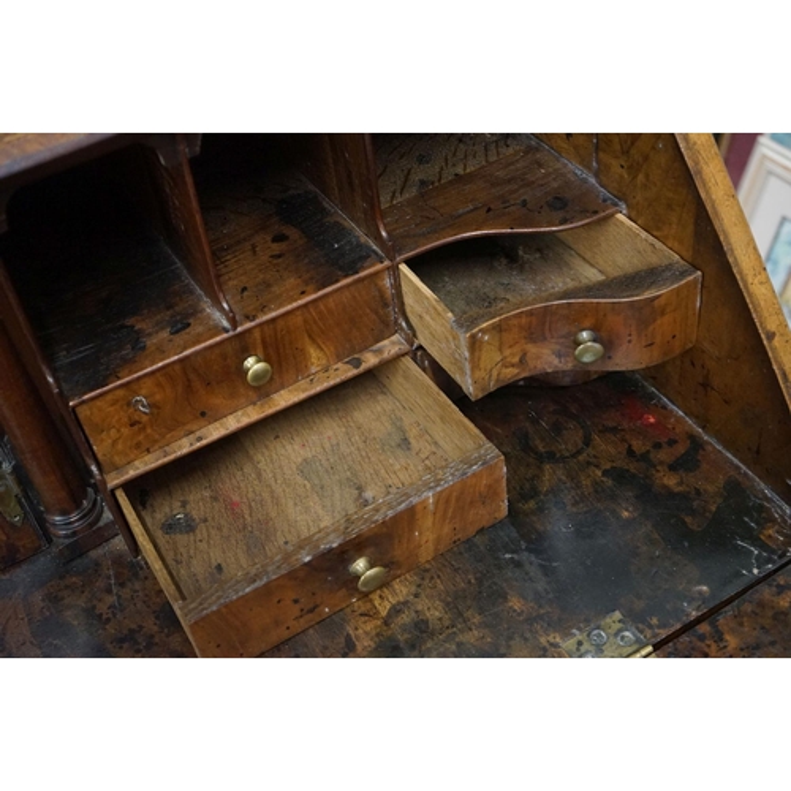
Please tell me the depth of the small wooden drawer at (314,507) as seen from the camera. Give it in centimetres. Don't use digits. Eighty-nine centimetres
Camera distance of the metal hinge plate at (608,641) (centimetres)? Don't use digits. Eighty-three centimetres
